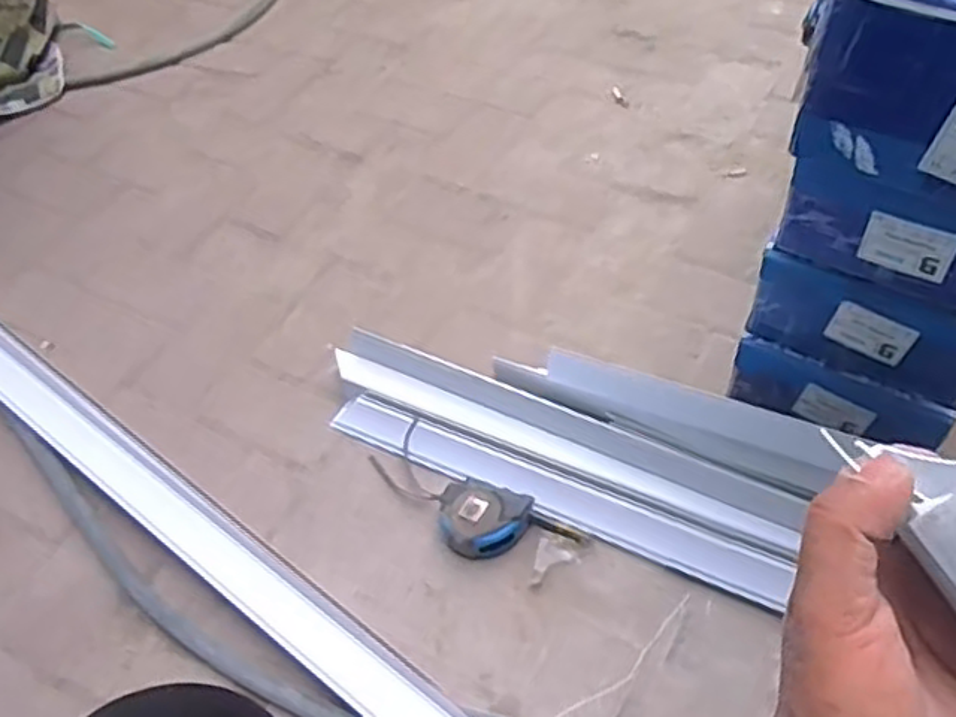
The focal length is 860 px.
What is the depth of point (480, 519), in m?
0.91
